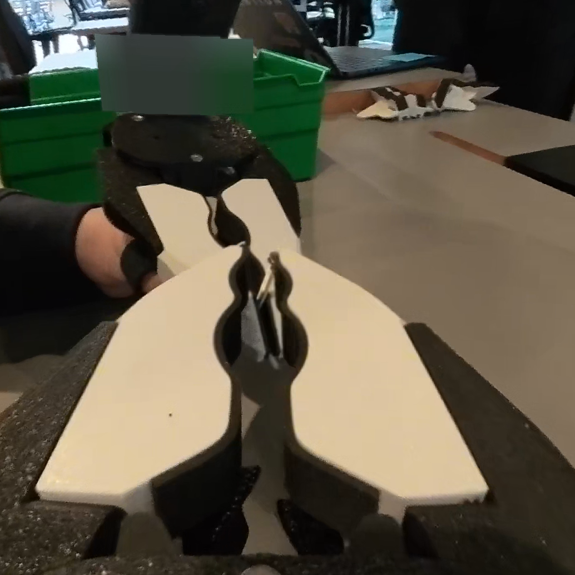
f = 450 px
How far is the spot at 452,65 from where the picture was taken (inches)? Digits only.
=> 38.3
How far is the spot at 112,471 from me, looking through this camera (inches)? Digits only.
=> 2.5
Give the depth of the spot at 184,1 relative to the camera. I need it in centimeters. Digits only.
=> 18.2
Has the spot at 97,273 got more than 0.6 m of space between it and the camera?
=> No
